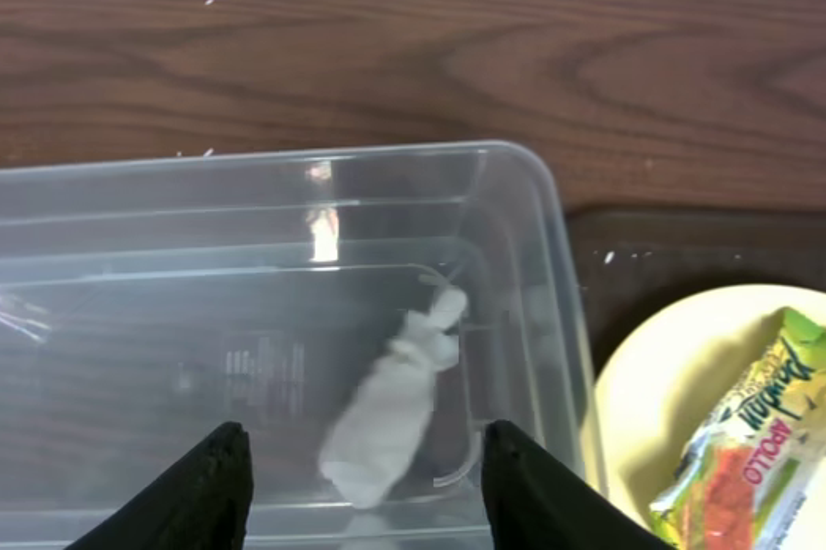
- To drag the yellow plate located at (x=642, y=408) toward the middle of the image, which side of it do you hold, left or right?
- Left.
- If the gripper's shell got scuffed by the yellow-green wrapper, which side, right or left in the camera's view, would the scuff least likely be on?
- Left.
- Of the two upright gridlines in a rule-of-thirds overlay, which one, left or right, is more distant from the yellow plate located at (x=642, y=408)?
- Left.
